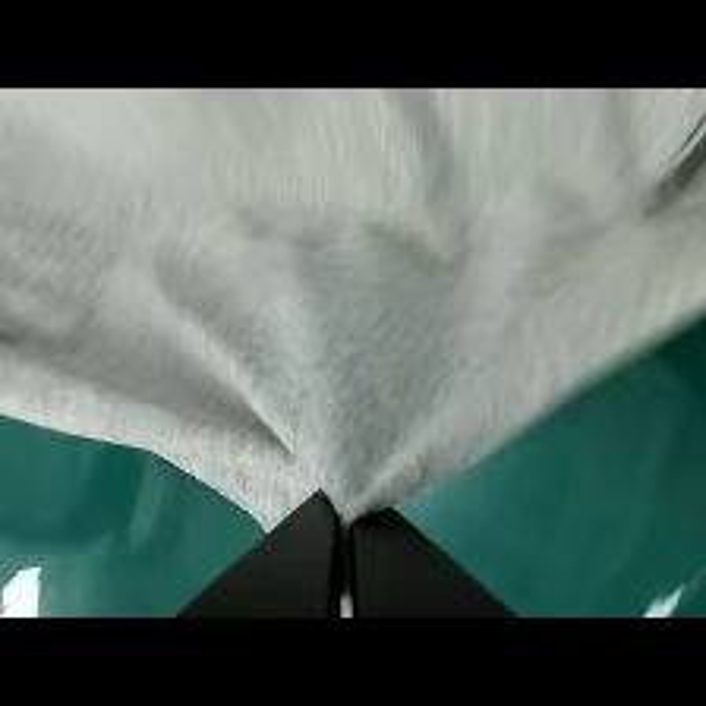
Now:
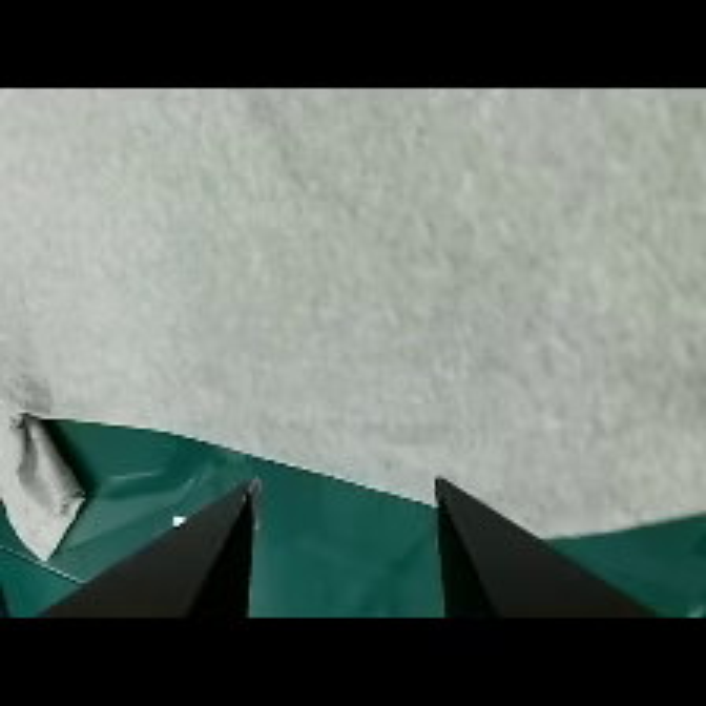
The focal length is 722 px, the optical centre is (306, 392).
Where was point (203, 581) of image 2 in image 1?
on the gripper
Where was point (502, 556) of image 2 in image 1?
on the gripper
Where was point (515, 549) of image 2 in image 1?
on the gripper
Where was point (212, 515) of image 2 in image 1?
on the gripper
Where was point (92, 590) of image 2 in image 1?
on the gripper
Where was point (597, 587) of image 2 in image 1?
on the gripper
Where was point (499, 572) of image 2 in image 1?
on the gripper
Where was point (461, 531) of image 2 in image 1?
on the gripper
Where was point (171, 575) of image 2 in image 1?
on the gripper
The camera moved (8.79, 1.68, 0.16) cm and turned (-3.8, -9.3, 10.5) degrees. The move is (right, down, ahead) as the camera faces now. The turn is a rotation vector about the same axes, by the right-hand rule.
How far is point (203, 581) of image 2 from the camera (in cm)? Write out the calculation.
Same point in image 1: it moves with the camera, so can't triangulate
Depth by eye ≈ 12.5 cm
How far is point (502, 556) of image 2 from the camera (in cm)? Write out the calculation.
Same point in image 1: it moves with the camera, so can't triangulate
Depth by eye ≈ 12.2 cm
